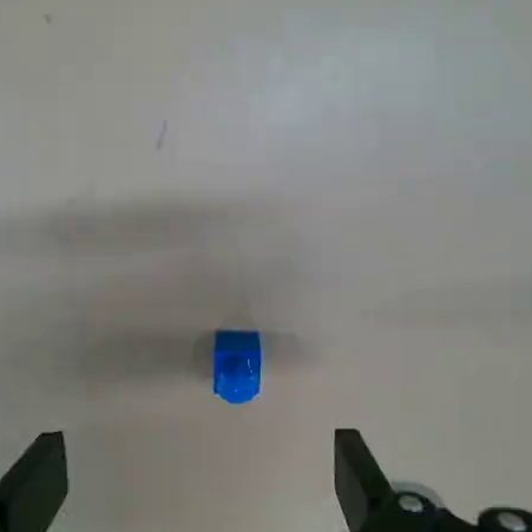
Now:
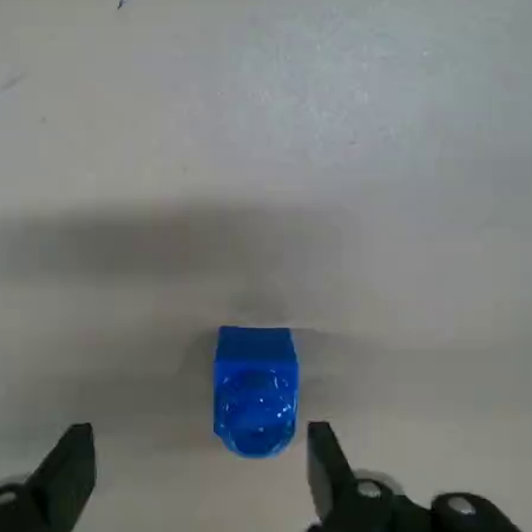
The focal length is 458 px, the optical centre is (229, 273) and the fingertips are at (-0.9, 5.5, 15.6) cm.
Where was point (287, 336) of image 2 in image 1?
[255, 339]
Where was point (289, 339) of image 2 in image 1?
[258, 340]
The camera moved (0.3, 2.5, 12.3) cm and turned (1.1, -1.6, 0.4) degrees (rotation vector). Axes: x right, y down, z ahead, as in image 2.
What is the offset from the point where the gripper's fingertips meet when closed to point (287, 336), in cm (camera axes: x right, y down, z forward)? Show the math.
Same point in image 1: (255, 339)
Lens distortion: small
With the camera's turn undone = (255, 339) rotated by (-1.1, 1.6, -0.4) degrees = (268, 348)
Parallax in x = 268 - 287 = -19 px
Pixels from centre = 268 - 229 = 39 px
Depth = (focal length × move right - pixels from centre × move ahead) / parallax = (458 × 0.3 - 39 × 12.3) / (-19) = (137.4 - 479.7) / (-19) = -342.3 / (-19) = 18.0 cm
Right of the camera = (x - centre x) × depth / focal length = (287 - 229) × 18.0 / 458 = 2.3 cm
Down from the camera = (y - centre y) × depth / focal length = (336 - 273) × 18.0 / 458 = 2.5 cm
From the fingertips = (right, down, depth) - fingertips = (2.3, 2.5, 18.0) - (-0.9, 5.5, 15.6) = (3.2, -3.0, 2.4) cm
Between the fingers? no
